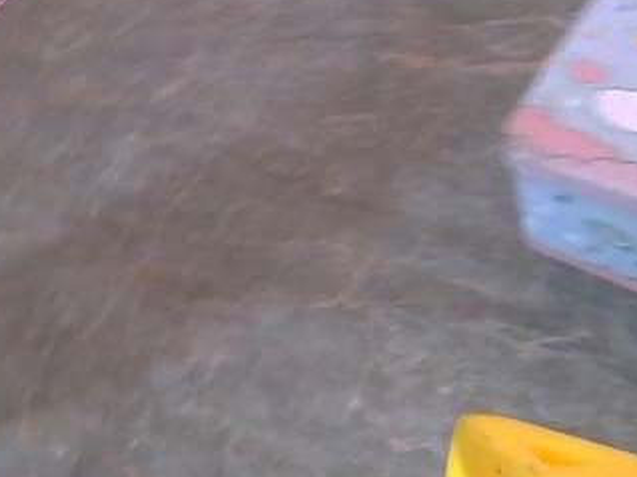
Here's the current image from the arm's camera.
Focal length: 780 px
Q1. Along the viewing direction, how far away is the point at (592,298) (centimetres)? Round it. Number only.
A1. 36

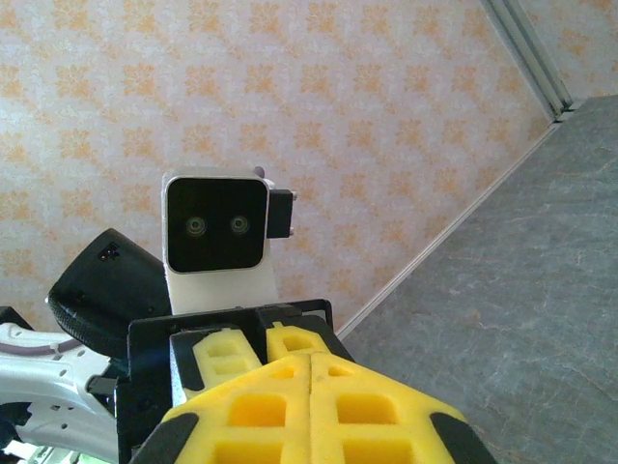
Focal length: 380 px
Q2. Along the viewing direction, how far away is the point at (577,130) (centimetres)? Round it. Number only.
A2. 61

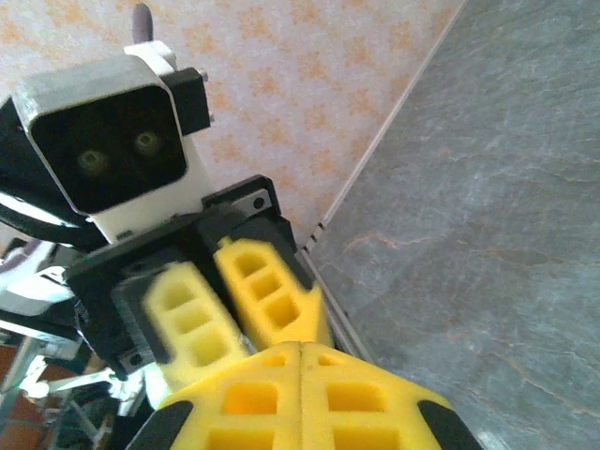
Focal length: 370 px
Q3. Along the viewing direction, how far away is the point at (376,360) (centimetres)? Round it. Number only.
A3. 46

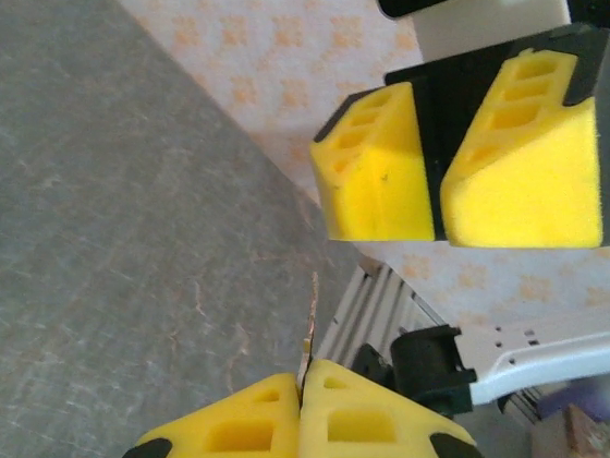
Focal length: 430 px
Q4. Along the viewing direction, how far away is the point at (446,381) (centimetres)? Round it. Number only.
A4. 40

